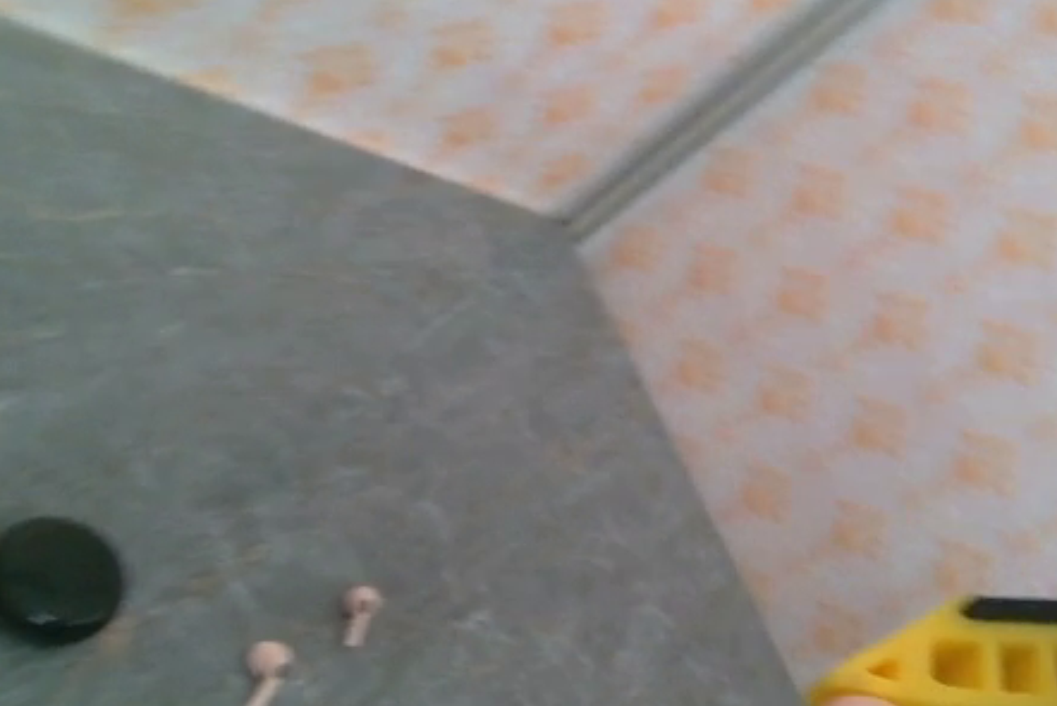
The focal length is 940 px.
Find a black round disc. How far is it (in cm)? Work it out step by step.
Location: (46, 577)
Edges: (25, 632), (78, 525)
Size in the image = √((78 − 25)² + (632 − 525)²) = 119 px
Physical size ≈ 4.4 cm
Distance from the camera = focal length × physical size ÷ size in the image = 940 × 4.4 ÷ 119 = 34.8 cm
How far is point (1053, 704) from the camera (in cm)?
18.4
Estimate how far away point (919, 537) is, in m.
0.810
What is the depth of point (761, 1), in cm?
80.7
